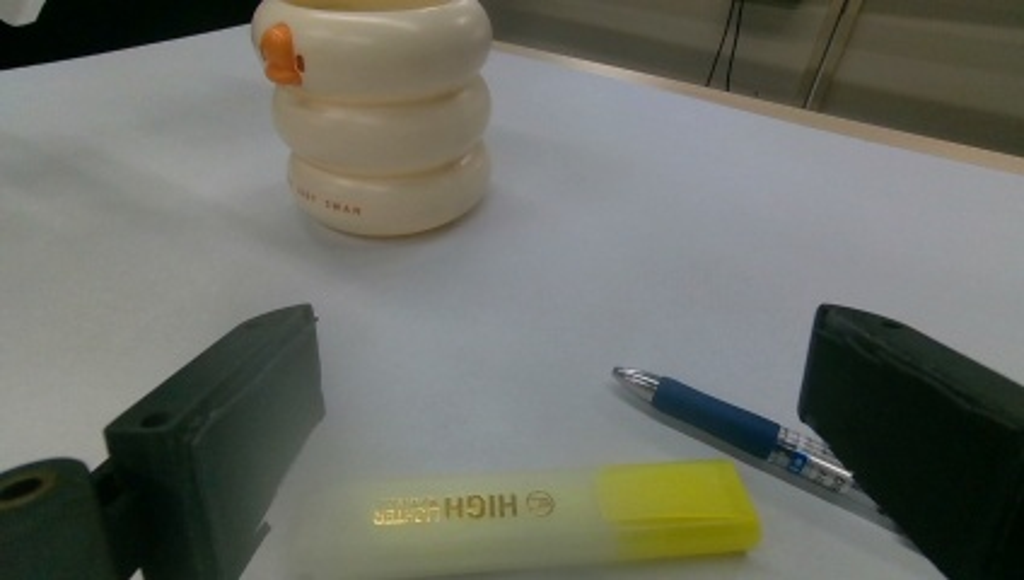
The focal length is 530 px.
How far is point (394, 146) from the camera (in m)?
0.22
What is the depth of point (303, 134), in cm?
21.7
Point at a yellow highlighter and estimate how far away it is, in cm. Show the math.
Location: (414, 528)
Edge pixels: (293, 537), (749, 504)
Size in the image = √((749 - 293)² + (537 - 504)²) = 457 px
True size ≈ 12.3 cm
Distance = focal length × true size / size in the image = 530 × 12.3 / 457 = 14.3 cm
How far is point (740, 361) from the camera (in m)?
0.20
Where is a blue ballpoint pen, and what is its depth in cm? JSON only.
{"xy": [795, 453], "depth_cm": 15.7}
